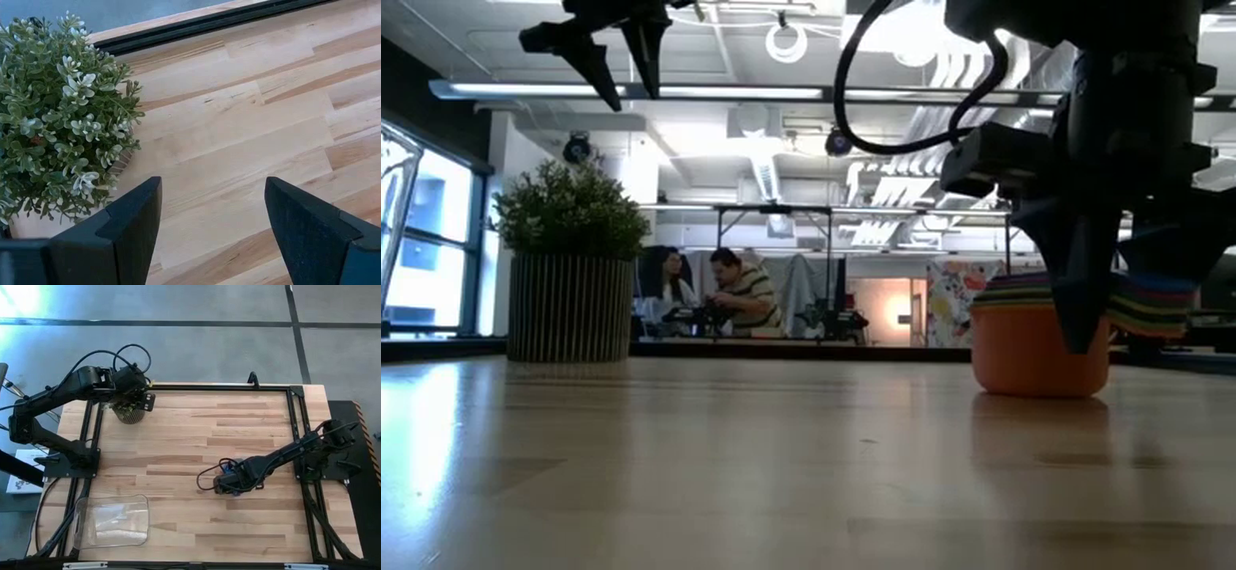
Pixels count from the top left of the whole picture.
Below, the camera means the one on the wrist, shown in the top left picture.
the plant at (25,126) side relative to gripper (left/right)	left
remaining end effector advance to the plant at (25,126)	5 cm
